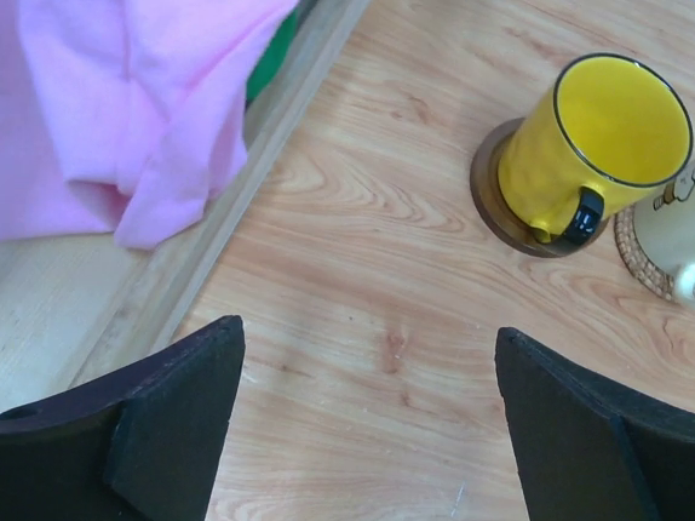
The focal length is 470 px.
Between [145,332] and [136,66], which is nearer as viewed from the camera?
[136,66]

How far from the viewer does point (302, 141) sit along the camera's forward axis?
334 millimetres

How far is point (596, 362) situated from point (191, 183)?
0.280 meters

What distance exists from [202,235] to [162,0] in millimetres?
108

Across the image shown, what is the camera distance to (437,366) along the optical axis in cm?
29.8

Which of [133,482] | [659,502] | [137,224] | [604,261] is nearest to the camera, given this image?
[659,502]

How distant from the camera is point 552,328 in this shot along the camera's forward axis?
0.317 m

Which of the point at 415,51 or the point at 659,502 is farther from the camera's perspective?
the point at 415,51

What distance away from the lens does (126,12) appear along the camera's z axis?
201 millimetres

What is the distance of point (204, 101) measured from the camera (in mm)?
202

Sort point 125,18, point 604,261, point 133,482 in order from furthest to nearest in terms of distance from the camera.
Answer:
point 604,261
point 125,18
point 133,482

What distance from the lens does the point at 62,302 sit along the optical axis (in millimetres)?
268

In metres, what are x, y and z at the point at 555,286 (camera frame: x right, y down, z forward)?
(0.147, 0.019, 0.327)

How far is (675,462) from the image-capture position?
5.9cm

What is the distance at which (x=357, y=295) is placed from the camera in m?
0.305

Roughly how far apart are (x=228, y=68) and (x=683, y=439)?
7.86 inches

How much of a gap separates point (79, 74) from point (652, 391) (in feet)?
1.259

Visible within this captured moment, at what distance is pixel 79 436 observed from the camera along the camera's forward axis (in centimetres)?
6.8

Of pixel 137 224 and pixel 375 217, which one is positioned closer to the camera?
pixel 137 224

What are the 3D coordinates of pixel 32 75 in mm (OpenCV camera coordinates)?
(-136, -80, 212)

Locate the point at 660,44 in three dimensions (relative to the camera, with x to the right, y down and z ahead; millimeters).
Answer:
(284, -196, 417)

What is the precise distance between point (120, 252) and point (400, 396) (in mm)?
186

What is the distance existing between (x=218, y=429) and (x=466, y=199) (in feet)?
0.852
